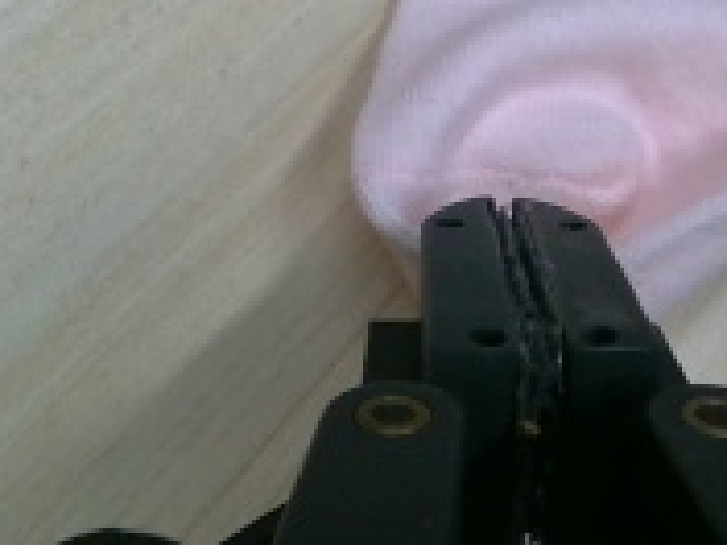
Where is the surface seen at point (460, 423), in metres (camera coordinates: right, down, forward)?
(0.007, 0.011, 0.066)

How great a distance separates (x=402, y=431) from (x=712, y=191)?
70mm

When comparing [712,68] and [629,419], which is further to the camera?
[712,68]

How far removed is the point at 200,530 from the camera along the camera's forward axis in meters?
0.103

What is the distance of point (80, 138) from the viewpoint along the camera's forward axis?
109mm

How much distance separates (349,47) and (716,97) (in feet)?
0.171

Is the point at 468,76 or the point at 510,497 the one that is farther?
the point at 468,76

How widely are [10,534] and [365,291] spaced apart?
0.157ft

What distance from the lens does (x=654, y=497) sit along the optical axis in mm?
67

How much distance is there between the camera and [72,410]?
4.02 inches

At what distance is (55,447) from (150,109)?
4.2 cm

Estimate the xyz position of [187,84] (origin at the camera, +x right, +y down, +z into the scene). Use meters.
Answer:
(-0.022, -0.024, 0.115)

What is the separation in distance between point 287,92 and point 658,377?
2.57 inches

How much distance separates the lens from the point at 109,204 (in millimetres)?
108

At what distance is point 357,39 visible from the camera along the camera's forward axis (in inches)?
4.84

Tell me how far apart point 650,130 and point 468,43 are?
1.12 inches

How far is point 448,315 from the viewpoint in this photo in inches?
3.11

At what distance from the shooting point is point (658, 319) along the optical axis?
0.378ft

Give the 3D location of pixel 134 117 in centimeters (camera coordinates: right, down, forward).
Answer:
(-2.8, -1.9, 11.2)

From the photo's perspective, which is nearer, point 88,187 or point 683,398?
point 683,398

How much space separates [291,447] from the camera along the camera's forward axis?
0.108 m
